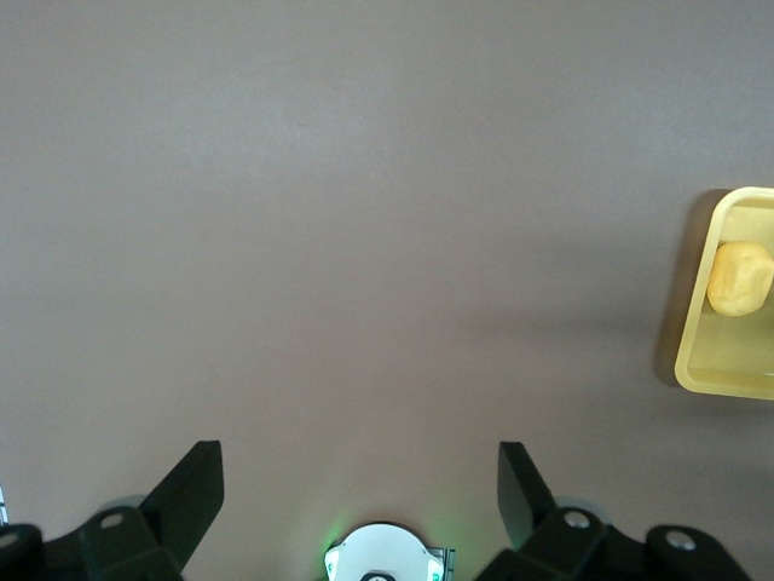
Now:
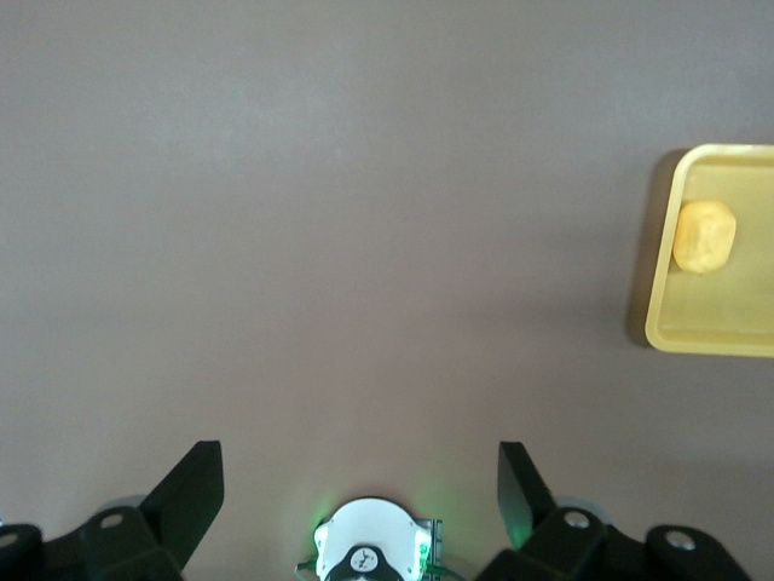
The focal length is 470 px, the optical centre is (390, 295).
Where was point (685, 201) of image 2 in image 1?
[722, 241]
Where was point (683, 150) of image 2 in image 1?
[723, 191]
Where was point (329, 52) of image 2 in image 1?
[370, 76]
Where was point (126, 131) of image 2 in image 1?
[161, 144]
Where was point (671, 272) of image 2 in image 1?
[704, 312]
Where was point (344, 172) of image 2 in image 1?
[377, 195]
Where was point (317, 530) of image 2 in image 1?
[327, 554]
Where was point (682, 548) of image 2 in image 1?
on the gripper
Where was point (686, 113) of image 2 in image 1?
[727, 153]
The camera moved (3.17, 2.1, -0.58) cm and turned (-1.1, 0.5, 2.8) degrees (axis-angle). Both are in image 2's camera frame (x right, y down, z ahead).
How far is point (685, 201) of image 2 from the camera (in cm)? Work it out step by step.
In image 1: (722, 241)
Lens distortion: small
With the camera's turn undone = (722, 241) rotated by (1.1, -0.5, -2.8) degrees = (714, 216)
Parallax in x = 714 − 685 = 29 px
Pixels from centre = 714 − 390 = 324 px
Depth = (focal length × move right − pixels from centre × move ahead) / parallax = (470 × 3.17 − 324 × (-0.58)) / 29 = (1489.9 − (-187.92)) / 29 = 1677.82 / 29 = 57.9 cm
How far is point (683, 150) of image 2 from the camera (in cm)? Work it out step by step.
In image 1: (723, 191)
Lens distortion: small
With the camera's turn undone = (723, 191) rotated by (1.1, -0.5, -2.8) degrees = (713, 166)
Parallax in x = 713 − 683 = 30 px
Pixels from centre = 713 − 390 = 323 px
Depth = (focal length × move right − pixels from centre × move ahead) / parallax = (470 × 3.17 − 323 × (-0.58)) / 30 = (1489.9 − (-187.34)) / 30 = 1677.24 / 30 = 55.9 cm
